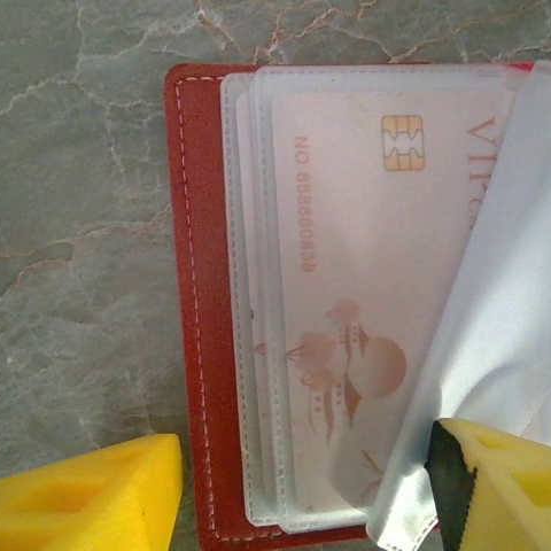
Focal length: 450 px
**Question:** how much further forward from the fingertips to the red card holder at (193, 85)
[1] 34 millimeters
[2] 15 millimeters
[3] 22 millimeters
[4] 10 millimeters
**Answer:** 1

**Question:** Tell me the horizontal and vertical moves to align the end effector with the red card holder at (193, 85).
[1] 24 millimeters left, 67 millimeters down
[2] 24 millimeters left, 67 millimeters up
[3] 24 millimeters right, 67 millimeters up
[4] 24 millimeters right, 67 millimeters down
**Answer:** 2

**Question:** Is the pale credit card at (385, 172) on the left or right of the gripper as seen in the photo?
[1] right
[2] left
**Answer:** 1

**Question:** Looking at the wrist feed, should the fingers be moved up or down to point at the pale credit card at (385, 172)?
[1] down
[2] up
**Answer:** 2

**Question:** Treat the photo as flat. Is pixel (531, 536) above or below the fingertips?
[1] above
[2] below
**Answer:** 2

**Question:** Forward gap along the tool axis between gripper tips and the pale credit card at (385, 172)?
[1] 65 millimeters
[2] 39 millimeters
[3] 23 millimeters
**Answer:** 3

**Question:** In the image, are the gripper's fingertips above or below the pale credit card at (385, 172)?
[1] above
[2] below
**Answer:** 2

